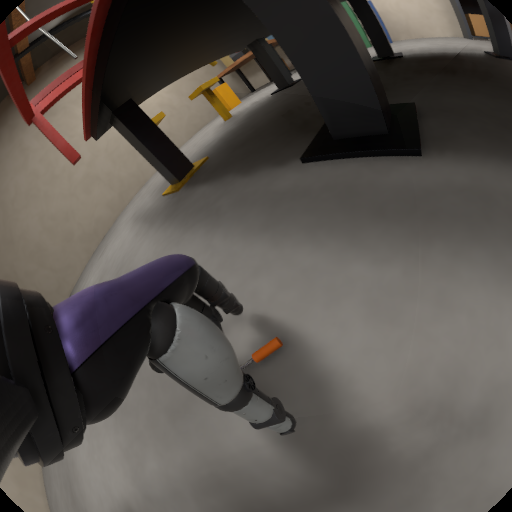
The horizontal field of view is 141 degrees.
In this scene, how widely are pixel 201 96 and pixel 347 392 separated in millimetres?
6453

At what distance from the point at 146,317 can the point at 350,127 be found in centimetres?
63.8

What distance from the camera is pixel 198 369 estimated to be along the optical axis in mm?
114

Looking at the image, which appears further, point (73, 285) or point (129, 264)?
point (73, 285)

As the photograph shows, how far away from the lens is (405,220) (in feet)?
0.969

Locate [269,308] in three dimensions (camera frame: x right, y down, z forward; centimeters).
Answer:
(2.4, 9.3, 36.2)

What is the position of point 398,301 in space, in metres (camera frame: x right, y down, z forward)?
(0.199, 0.063, 0.239)

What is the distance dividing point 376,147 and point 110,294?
0.580 m

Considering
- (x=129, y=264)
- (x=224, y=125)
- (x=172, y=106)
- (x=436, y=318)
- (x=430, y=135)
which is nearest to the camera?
(x=436, y=318)

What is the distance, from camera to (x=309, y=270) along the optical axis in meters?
0.361

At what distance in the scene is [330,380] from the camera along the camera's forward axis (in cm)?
23.2

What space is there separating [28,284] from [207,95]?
4987 millimetres

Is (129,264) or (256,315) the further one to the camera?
(129,264)

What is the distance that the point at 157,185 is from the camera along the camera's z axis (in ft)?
7.564

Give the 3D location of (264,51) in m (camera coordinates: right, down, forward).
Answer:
(0.101, -2.441, 1.627)

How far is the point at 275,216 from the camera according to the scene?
511 millimetres

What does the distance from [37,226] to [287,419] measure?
16.710ft

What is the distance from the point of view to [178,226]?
879 millimetres

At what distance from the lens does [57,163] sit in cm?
256.5

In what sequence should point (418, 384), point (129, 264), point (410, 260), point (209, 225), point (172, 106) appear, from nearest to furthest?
point (418, 384) < point (410, 260) < point (209, 225) < point (129, 264) < point (172, 106)

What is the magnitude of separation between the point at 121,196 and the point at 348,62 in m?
4.757

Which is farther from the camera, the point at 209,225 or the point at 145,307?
the point at 209,225

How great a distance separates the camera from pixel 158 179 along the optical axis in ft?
8.846
